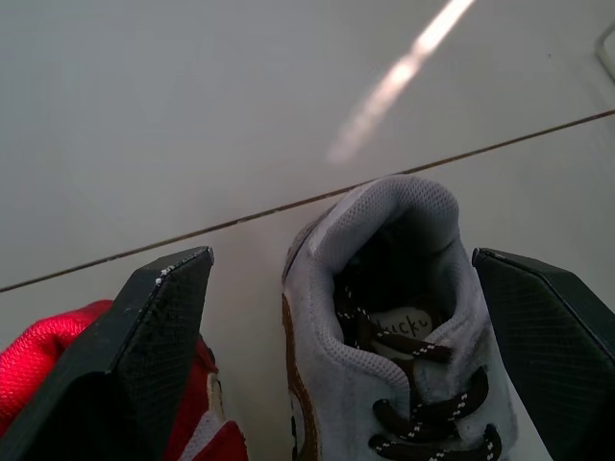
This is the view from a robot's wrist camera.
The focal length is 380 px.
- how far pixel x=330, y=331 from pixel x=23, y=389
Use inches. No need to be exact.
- The Euclidean distance from pixel x=330, y=331 to pixel x=23, y=389 measures 3 in.
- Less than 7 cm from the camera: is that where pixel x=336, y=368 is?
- No
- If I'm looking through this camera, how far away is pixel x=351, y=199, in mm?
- The camera is separated from pixel x=351, y=199 by 106 mm.
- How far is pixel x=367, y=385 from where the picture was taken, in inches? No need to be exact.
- Pixel x=367, y=385 sits 4 in from the camera.
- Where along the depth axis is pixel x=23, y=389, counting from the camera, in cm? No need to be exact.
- The estimated depth of pixel x=23, y=389 from the camera is 7 cm.
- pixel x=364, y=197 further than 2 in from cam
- Yes
